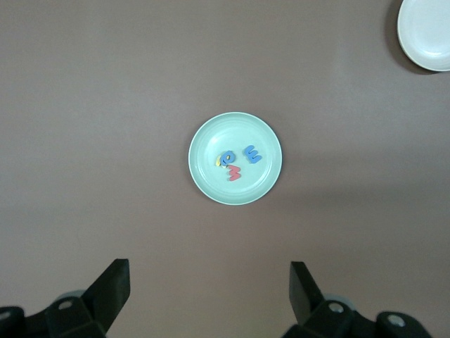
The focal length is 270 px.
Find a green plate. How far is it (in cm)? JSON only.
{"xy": [245, 187], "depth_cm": 60.6}
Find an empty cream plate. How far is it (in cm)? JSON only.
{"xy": [425, 32], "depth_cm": 55.7}
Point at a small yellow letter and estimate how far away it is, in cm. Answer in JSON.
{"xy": [218, 162], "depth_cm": 60.1}
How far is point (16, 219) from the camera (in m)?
0.625
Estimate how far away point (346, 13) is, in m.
0.567
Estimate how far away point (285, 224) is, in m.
0.628
